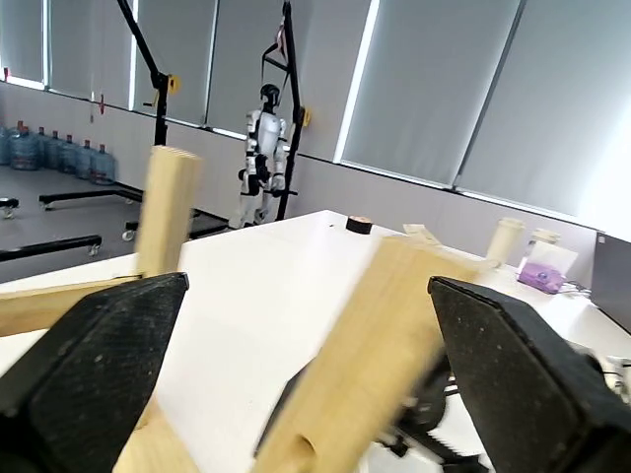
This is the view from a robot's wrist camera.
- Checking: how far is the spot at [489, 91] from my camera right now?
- Close to 76.6 in.
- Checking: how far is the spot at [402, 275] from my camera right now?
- Close to 5.1 in.
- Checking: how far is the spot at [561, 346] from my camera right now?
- Close to 2.3 in.
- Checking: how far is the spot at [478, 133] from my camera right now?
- Close to 79.6 in.
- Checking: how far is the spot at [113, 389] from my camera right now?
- Close to 2.5 in.
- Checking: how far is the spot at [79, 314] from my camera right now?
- Close to 2.5 in.
